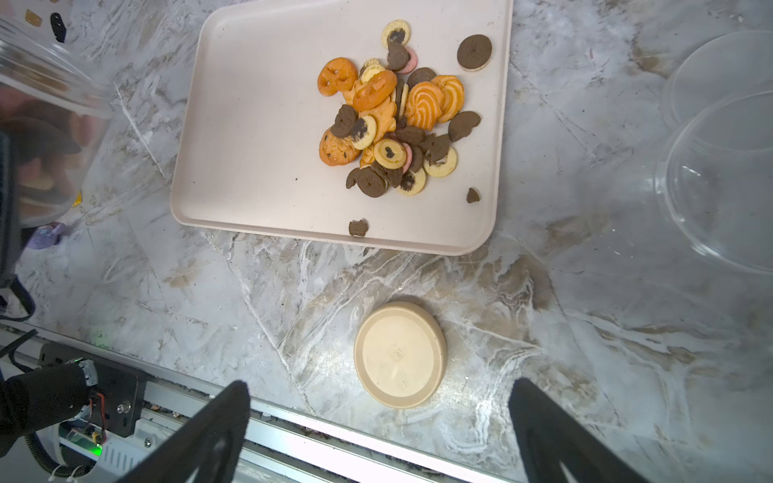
> How far is the beige tray located at (259, 124) beyond where the jaws currently end, along the gripper axis? I need it in centimetres. Reply in plain English.
Close to 28.5 cm.
> The metal rail located at (293, 427): offset from the fingertips, in the hand frame? I need it in centimetres. Reply in plain English.
Travel 9.1 cm to the left, 19.6 cm down and 10.5 cm forward.
> What's the left-right separation from the fingertips to the round beige lid located at (400, 355)? I need it in centimetres. Reply in plain English.
Estimate: 1.6 cm to the right.
> how much further does the gripper need to advance to be level with the round beige lid located at (400, 355)
I need it in centimetres. Reply in plain English.
About 10.7 cm, forward only.
> How far sideways must you move the gripper to be aligned with the beige tray located at (259, 124)? I need it in centimetres. Reply in plain English.
Just about 14.8 cm to the left.
